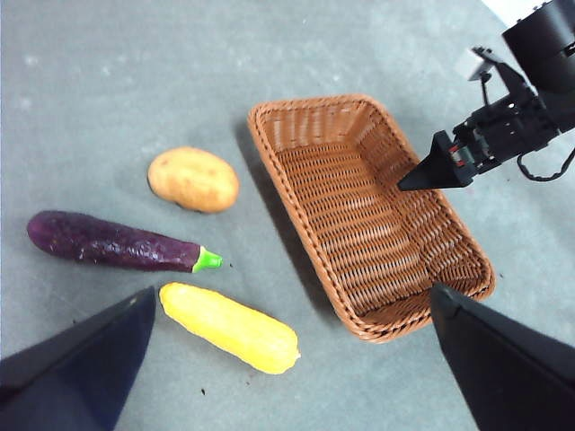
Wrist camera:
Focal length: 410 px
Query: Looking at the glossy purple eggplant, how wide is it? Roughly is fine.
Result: 4cm
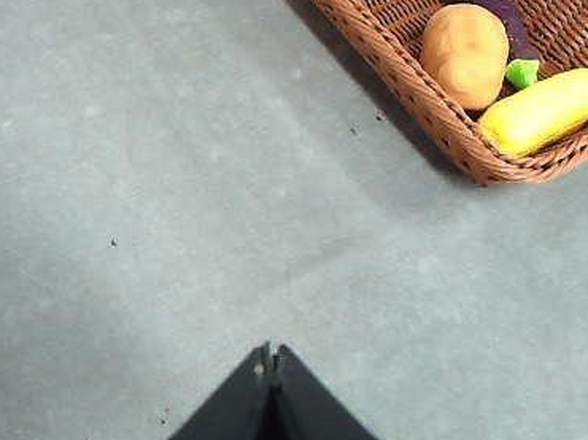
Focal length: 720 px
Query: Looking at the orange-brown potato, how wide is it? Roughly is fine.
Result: 6cm
